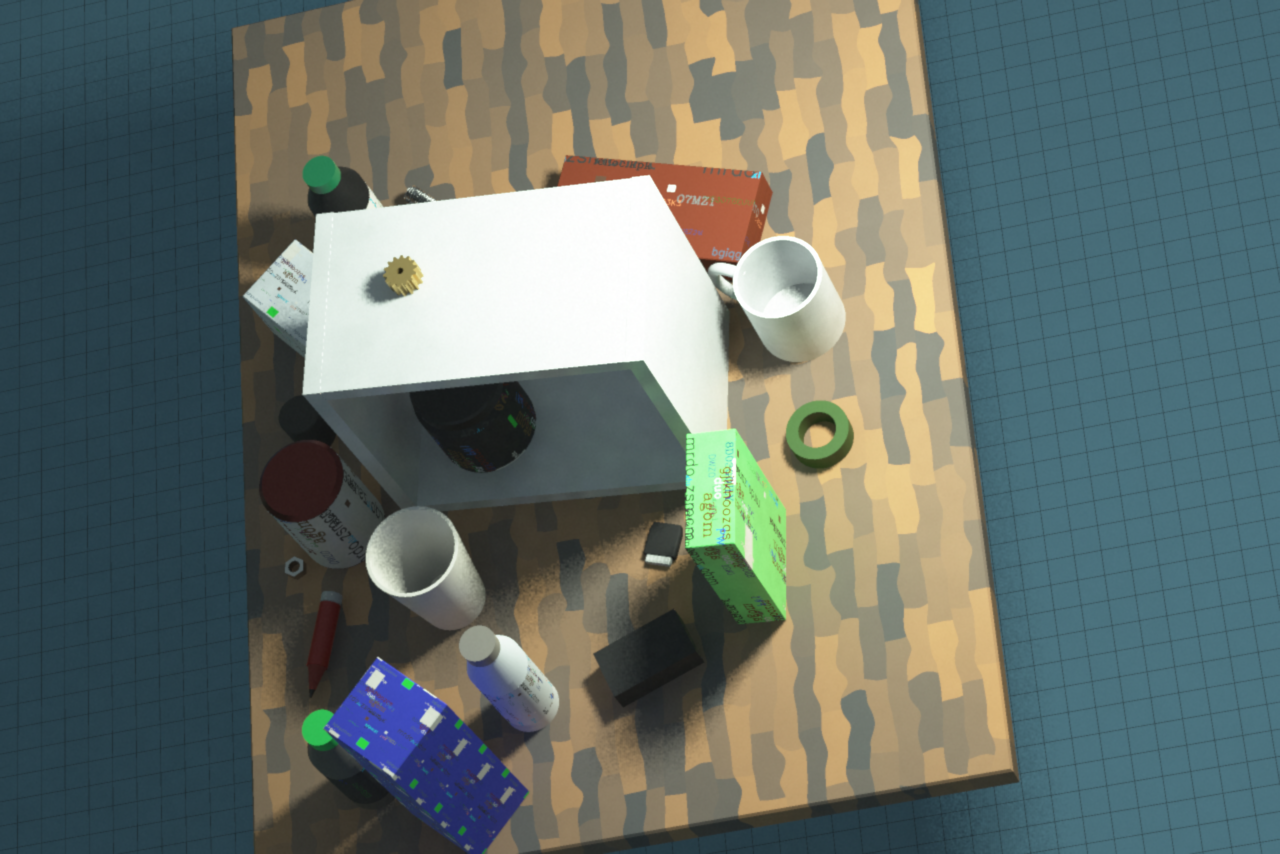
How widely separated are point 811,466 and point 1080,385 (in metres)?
0.972

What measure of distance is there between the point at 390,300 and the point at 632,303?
0.202 metres

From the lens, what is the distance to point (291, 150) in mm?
3227

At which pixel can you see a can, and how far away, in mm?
[320, 503], 2935 mm

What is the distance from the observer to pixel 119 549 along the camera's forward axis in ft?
13.489

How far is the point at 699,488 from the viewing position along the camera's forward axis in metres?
2.783

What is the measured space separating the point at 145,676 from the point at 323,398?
50.24 inches

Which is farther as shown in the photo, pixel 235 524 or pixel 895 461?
pixel 235 524

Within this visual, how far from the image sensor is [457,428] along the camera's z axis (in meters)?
2.937

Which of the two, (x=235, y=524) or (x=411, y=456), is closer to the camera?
(x=411, y=456)

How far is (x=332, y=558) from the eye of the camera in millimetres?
3006

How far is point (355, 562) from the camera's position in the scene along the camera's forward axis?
3.020 meters

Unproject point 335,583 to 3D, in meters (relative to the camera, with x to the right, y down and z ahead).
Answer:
(-0.257, 0.132, 3.027)

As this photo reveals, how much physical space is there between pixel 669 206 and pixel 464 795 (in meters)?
0.554

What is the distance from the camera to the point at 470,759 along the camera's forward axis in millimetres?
2789

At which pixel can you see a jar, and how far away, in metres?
(478, 423), 2.941 metres

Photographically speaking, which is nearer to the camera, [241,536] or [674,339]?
[674,339]

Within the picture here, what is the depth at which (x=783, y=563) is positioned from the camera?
2906 mm

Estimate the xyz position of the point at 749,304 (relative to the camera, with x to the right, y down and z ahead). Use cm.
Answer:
(9.1, -10.2, 297.5)
